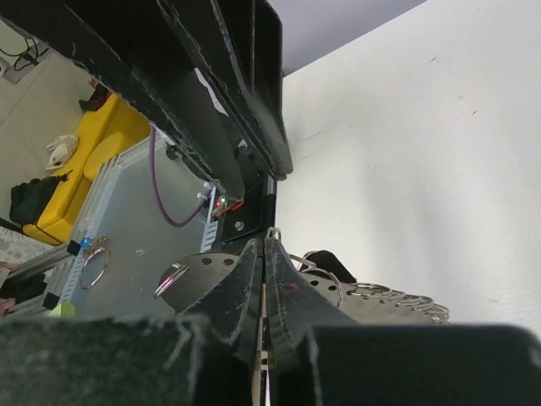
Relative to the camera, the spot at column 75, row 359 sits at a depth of 3.1cm.
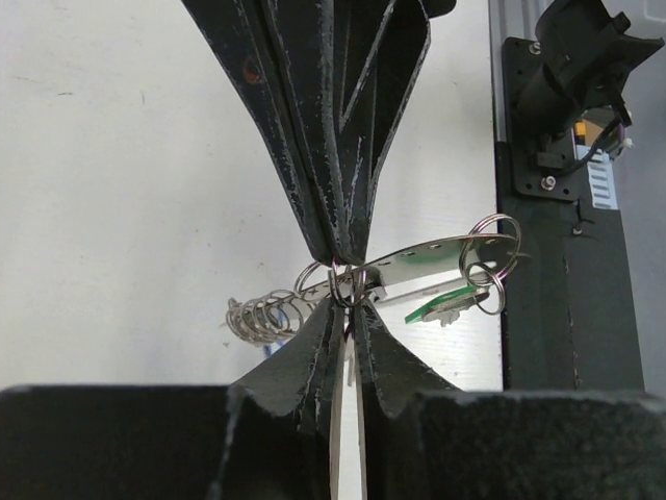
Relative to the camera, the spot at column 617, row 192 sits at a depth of 45.3cm.
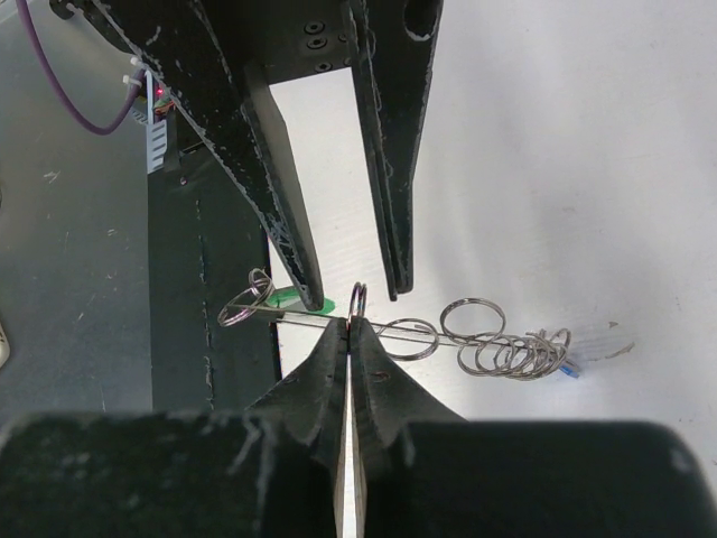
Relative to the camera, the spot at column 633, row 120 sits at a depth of 31.2cm.
